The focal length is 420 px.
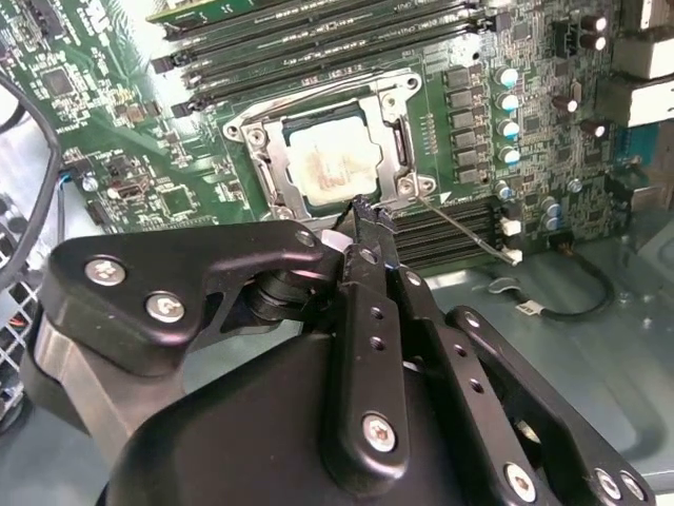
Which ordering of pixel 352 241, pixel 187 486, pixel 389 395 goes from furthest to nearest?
pixel 352 241 > pixel 389 395 > pixel 187 486

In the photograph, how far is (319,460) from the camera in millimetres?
61

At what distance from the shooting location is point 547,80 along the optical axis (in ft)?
0.673

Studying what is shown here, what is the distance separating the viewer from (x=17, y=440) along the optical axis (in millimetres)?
240

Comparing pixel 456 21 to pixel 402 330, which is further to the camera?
pixel 456 21

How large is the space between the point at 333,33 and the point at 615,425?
205 millimetres

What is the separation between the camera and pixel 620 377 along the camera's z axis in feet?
0.595

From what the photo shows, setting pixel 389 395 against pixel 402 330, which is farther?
pixel 402 330

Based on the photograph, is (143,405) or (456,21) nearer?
(143,405)

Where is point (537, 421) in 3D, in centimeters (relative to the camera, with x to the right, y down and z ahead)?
(4.6, 3.8, 9.4)

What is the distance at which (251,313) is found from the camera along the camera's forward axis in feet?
0.349

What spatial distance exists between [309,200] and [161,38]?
0.340ft

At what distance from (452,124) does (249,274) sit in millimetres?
157

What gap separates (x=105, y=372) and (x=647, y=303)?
23.1 cm

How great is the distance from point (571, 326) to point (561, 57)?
131mm

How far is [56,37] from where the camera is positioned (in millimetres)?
192

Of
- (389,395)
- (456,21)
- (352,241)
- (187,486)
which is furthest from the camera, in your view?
(456,21)

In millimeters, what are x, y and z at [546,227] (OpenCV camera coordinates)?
(123, -14, 241)

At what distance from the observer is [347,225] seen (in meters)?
0.152

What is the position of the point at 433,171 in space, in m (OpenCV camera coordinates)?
(0.054, -0.044, 0.229)

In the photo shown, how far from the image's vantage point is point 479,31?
18.9 cm

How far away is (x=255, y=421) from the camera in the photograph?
0.205 ft

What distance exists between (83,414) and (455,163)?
8.09 inches
